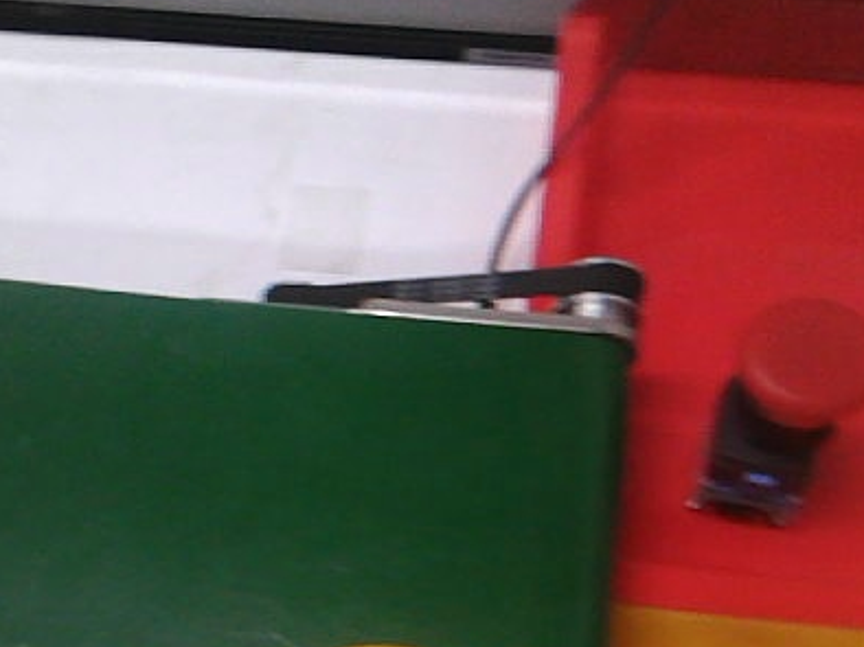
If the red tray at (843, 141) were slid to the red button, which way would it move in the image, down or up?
down
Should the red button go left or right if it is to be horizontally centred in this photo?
left
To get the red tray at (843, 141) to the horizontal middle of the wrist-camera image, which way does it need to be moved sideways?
left
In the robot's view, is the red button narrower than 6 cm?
yes
